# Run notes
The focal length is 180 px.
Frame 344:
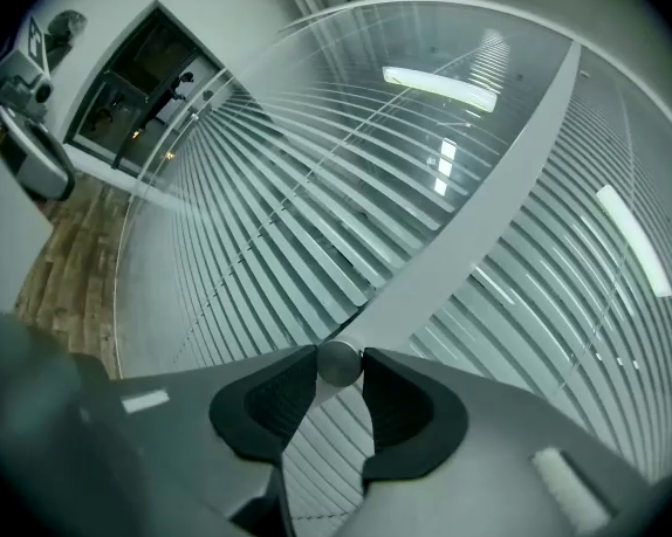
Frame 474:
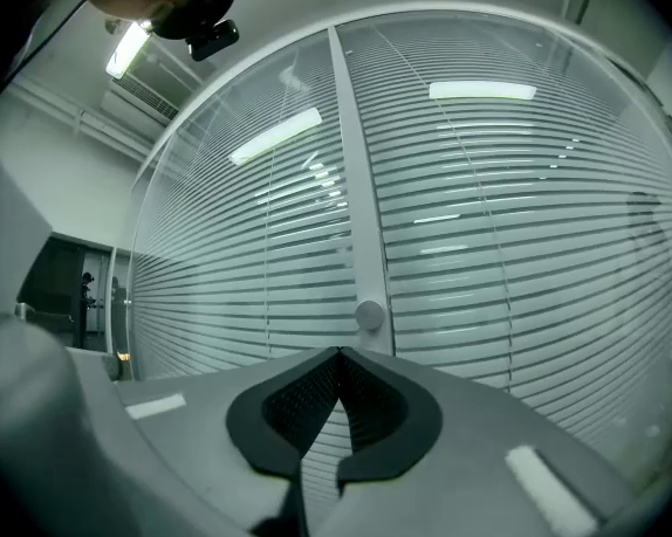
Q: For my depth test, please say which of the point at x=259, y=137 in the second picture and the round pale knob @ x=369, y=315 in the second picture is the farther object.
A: the point at x=259, y=137 in the second picture
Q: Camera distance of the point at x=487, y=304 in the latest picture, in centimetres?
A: about 16.3 cm
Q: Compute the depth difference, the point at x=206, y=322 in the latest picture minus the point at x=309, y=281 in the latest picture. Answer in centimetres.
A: about 7.3 cm
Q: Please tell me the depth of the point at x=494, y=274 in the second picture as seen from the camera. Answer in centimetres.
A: about 16.4 cm
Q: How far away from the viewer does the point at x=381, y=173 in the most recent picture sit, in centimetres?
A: about 23.3 cm
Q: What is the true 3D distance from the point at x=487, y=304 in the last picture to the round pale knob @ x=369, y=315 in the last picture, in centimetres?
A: about 14.1 cm
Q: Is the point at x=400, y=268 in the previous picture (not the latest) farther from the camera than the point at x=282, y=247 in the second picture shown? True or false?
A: false
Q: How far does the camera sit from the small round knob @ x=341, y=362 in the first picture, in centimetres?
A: about 10.4 cm
